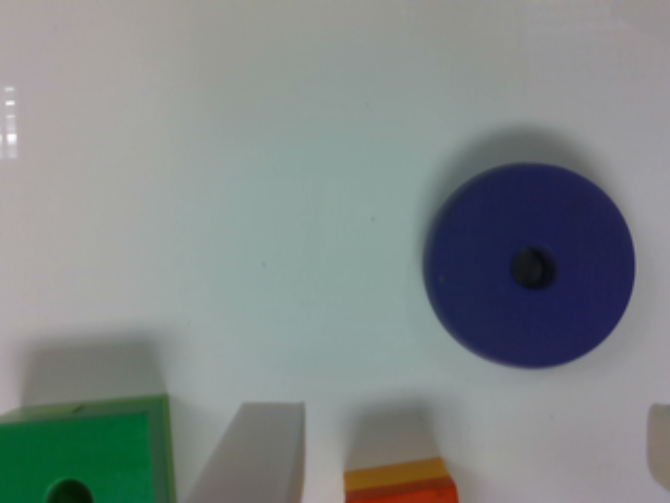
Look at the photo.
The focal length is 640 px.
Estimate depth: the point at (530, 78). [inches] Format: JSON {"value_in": 10.1}
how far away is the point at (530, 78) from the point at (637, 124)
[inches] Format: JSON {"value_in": 1.8}
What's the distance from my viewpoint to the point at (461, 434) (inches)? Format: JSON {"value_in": 10.1}
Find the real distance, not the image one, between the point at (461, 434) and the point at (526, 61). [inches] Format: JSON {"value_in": 5.9}
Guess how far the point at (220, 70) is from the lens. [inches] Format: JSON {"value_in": 10.1}
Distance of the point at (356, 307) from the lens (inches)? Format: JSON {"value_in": 10.1}
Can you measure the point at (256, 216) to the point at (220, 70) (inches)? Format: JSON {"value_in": 2.4}
